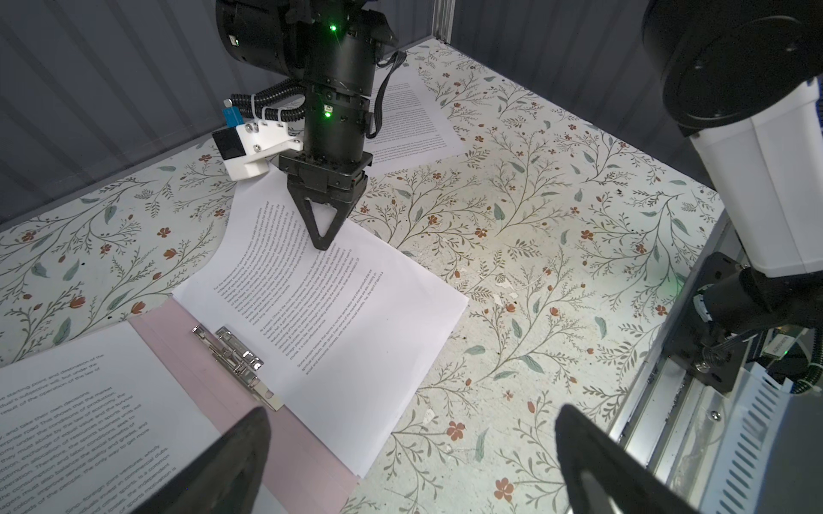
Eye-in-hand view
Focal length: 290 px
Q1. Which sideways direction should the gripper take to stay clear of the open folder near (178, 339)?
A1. right

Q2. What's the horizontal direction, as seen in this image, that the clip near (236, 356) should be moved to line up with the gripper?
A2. right

